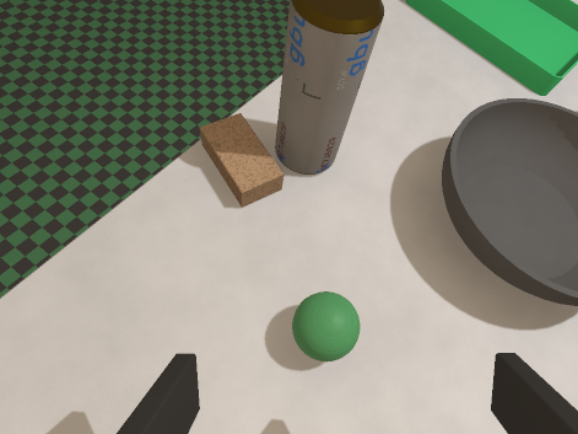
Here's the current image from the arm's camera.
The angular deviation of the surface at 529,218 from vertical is 90 deg.
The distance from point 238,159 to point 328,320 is 14.1cm.
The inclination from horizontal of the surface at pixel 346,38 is 88 deg.
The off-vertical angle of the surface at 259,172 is 90 deg.
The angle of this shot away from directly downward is 30 deg.
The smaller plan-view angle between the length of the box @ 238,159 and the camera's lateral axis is 58 deg.
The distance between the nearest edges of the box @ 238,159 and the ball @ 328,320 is 9.0cm.
